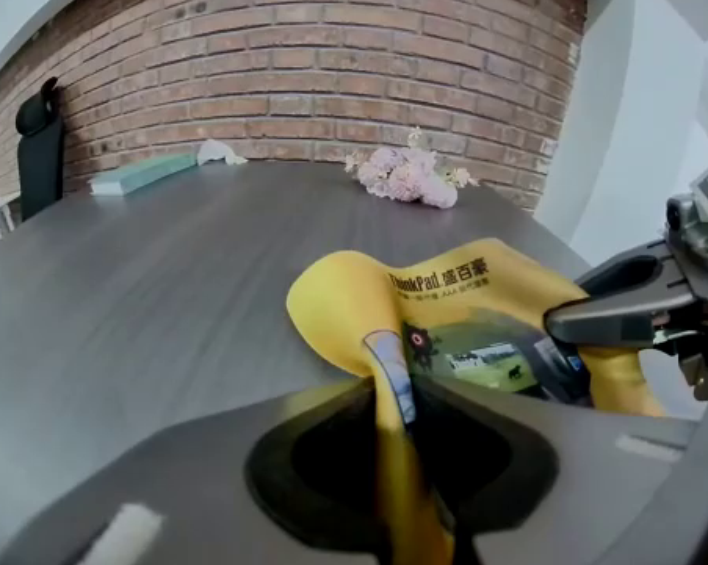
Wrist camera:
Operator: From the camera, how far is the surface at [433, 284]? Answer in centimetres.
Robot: 18.1
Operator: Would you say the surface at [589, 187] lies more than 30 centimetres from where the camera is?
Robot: yes
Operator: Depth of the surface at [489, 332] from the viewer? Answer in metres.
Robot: 0.157
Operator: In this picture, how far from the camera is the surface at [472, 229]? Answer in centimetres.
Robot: 30.7
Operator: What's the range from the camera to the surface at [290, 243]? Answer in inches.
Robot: 10.1
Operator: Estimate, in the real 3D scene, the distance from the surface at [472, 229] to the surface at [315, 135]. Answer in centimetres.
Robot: 48.4
